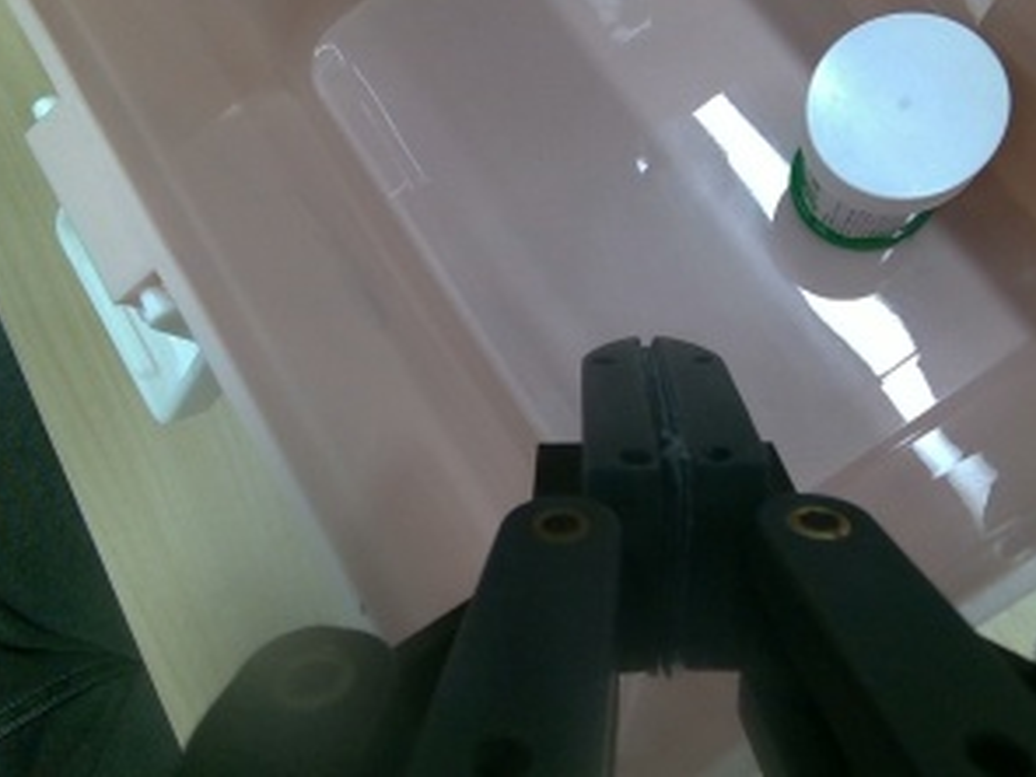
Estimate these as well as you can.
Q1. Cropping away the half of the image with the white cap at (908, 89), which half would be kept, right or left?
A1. left

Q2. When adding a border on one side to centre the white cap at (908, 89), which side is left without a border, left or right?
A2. left

